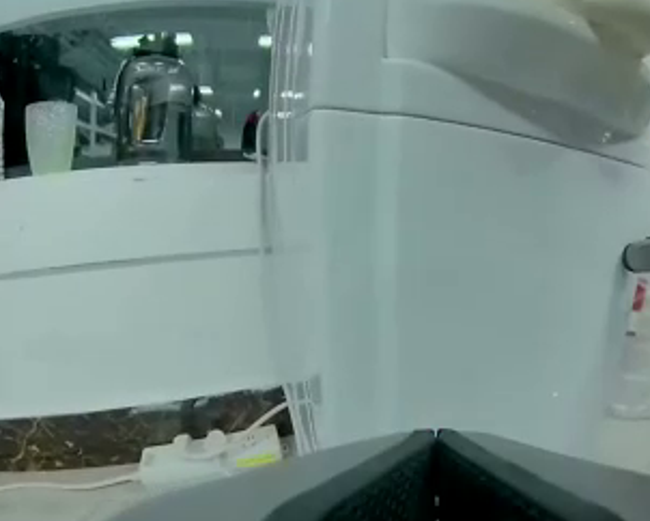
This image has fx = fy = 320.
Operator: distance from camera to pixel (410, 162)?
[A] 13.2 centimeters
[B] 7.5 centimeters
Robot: A
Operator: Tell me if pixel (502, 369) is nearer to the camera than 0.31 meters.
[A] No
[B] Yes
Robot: B
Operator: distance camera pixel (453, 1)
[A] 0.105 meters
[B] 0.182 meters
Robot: A
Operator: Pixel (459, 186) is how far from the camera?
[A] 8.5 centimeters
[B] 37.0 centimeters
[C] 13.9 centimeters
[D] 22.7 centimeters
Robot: C
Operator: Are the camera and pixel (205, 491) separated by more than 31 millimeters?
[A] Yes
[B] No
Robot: A
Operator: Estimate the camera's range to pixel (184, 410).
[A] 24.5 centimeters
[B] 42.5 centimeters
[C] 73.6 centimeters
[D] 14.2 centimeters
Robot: B
